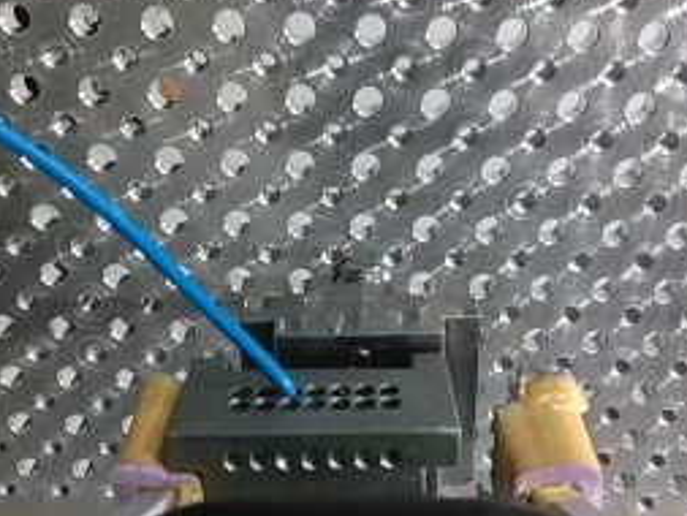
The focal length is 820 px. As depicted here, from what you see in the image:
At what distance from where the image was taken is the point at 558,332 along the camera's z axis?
281mm

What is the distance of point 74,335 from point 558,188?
170mm

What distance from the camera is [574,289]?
0.900ft

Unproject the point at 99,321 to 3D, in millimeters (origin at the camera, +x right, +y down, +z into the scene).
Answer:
(-84, 22, 281)

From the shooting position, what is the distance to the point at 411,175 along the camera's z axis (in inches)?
10.17

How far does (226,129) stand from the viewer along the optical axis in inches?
9.95

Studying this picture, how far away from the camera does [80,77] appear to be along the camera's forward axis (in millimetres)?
246

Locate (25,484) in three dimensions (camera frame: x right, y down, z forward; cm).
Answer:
(-12.0, 8.6, 30.9)

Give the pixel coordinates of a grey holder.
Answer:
(357, 316)

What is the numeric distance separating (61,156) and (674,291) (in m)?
0.204

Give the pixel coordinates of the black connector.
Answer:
(316, 433)

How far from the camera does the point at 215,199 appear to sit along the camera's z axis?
10.31 inches

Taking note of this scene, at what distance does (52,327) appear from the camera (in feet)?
0.923

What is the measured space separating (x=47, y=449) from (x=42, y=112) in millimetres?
127

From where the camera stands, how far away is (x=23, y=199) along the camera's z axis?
26.2 cm

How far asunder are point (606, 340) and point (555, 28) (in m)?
0.108

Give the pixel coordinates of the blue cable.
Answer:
(44,164)
